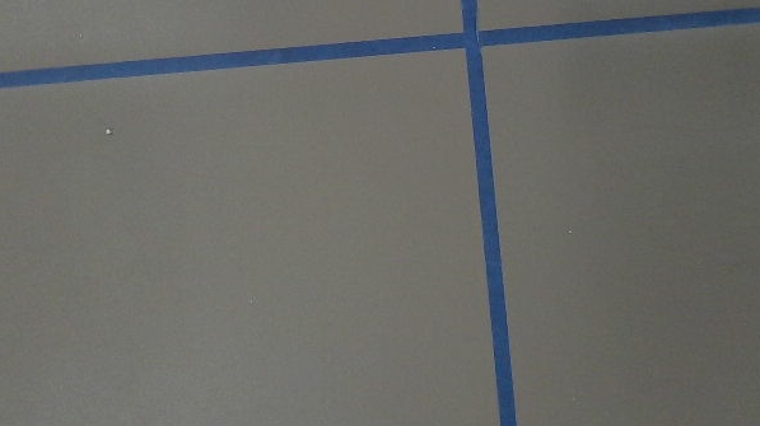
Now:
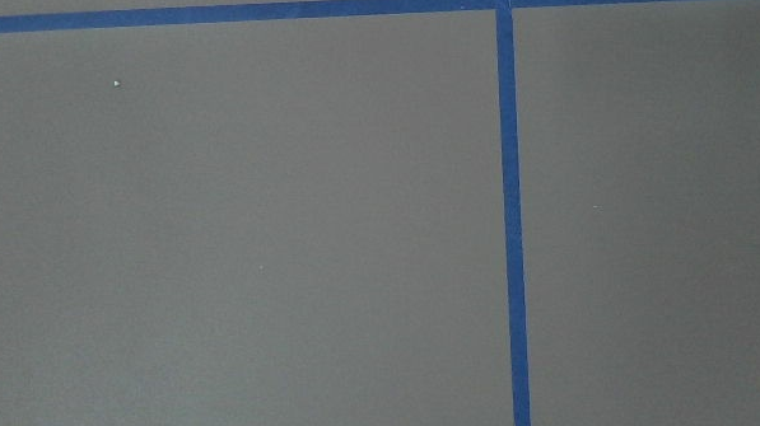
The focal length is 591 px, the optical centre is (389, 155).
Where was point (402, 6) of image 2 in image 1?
[377, 49]
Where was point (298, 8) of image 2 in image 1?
[279, 54]
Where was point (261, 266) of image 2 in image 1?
[252, 302]
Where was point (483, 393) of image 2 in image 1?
[471, 417]
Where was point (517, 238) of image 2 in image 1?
[496, 264]
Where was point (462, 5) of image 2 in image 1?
[434, 45]
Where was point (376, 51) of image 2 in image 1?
[354, 92]
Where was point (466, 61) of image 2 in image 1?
[440, 98]
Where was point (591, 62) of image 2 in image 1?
[558, 94]
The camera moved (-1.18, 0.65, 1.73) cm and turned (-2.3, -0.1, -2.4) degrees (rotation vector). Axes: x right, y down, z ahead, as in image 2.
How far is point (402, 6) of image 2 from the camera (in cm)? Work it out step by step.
In image 1: (377, 49)
Lens distortion: small
With the camera's turn undone = (377, 49) rotated by (2.3, 0.1, 2.4) degrees = (383, 24)
Disparity in x = 383 - 402 = -19 px
Pixels from centre = 383 - 389 = -6 px
Depth = (focal length * move right - pixels from centre * move ahead) / disparity = (591 * (-1.18) - (-6) * 1.73) / (-19) = (-697.38 - (-10.38)) / (-19) = -687 / (-19) = 36.2 cm
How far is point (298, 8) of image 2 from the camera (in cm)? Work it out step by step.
In image 1: (279, 54)
Lens distortion: small
With the camera's turn undone = (279, 54) rotated by (2.3, 0.1, 2.4) degrees = (284, 25)
Disparity in y = 25 - 8 = 17 px
Pixels from centre = 25 - 155 = -130 px
Depth = (focal length * move down - pixels from centre * move ahead) / disparity = (591 * 0.65 - (-130) * 1.73) / 17 = (384.15 - (-224.9)) / 17 = 609.05 / 17 = 35.8 cm
